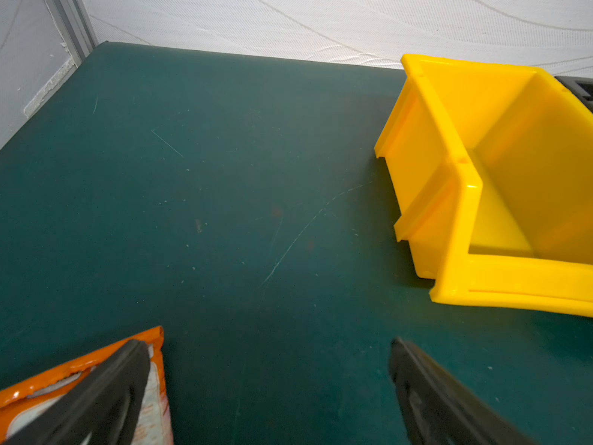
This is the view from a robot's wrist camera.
- I need to point straight at the yellow bin @ (511, 171). How much left/right, how much up/down? I need it in meters.
- Slide 0.206m right and 0.020m up.
- In the direction the gripper is pointing, how far off is the yellow bin @ (511, 171)? I need it in meters.
- 0.142m or so.
